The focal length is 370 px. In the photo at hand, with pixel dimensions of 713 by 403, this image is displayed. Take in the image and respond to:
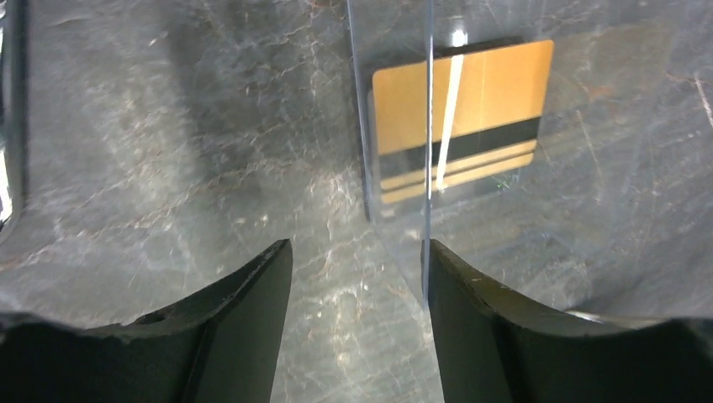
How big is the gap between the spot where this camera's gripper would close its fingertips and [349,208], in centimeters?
3.8

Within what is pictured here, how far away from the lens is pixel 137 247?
0.156m

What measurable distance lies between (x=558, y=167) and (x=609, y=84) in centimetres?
5.2

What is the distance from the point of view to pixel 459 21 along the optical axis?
155mm

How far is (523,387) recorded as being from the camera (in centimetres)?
6.0

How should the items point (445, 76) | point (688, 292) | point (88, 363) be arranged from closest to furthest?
1. point (88, 363)
2. point (445, 76)
3. point (688, 292)

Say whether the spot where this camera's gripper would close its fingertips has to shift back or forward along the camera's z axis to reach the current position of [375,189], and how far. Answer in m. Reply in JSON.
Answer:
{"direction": "forward", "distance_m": 0.026}

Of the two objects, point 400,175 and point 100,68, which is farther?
point 400,175

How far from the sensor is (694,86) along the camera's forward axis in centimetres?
22.8

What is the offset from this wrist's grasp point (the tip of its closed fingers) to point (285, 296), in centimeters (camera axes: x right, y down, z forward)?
(-2.6, 1.6, -1.7)

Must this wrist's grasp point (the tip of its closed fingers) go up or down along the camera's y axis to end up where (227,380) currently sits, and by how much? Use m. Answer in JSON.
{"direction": "down", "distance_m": 0.019}

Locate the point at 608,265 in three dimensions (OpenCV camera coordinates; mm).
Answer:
(205, 52, 301)

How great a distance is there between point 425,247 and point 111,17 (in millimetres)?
176

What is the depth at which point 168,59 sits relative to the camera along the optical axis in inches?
4.97

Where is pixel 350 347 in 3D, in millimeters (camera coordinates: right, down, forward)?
(-8, 94, 237)

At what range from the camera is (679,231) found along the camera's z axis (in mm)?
314

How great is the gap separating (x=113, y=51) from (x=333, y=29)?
7.6 centimetres

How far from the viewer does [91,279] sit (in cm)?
15.5

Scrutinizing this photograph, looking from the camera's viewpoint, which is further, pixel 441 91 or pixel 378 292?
pixel 378 292

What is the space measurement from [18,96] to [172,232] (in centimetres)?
6.9

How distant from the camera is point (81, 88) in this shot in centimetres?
12.2

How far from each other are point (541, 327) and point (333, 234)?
0.132 m

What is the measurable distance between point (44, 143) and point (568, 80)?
0.234 m

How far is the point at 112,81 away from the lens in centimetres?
12.4

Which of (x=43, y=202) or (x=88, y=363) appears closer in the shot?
(x=88, y=363)

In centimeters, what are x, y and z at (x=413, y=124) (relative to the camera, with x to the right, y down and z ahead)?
(2.2, -3.4, 15.7)

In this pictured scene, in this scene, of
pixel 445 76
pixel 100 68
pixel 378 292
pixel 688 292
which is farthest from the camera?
pixel 688 292
